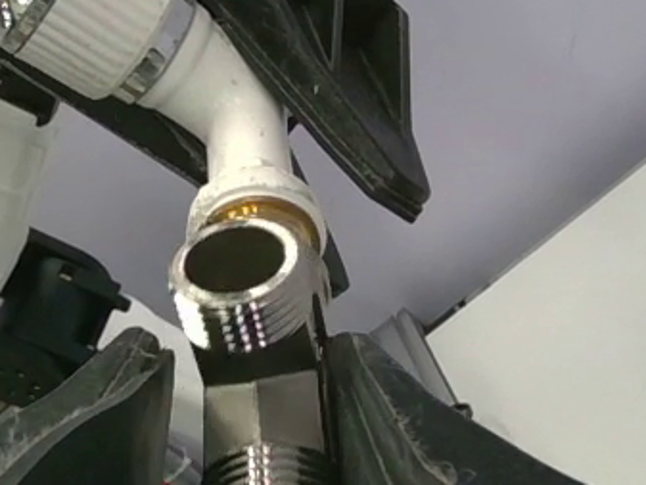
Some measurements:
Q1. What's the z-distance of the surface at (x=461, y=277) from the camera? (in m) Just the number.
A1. 0.867

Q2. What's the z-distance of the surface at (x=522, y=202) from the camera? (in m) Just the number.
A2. 0.835

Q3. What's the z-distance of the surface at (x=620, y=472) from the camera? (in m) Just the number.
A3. 0.606

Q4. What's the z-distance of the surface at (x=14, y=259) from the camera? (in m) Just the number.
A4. 0.460

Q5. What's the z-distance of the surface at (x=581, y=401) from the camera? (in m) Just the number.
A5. 0.670

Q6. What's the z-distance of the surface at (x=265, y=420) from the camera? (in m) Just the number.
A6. 0.125

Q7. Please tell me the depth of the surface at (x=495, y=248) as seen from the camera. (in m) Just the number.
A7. 0.856

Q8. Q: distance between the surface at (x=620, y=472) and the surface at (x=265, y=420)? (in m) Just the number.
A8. 0.546

